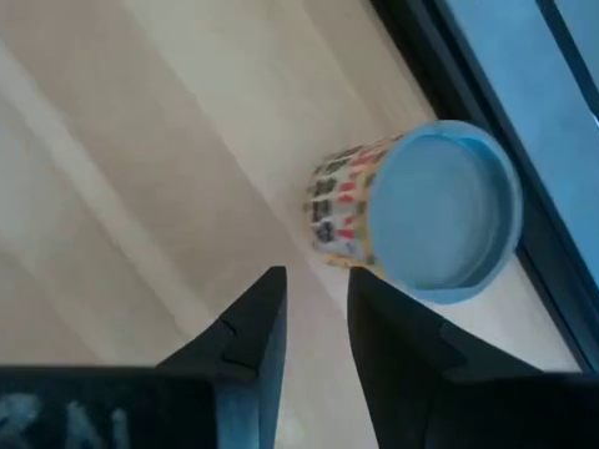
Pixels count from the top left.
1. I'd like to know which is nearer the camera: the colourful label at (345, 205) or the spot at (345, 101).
colourful label at (345, 205)
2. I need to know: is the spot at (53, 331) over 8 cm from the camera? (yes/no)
Yes
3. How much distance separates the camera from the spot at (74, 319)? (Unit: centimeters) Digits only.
15.4
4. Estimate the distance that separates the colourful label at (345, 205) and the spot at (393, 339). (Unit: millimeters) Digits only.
85
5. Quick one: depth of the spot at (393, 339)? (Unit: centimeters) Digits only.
7.4
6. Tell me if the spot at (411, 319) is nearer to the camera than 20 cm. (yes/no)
Yes
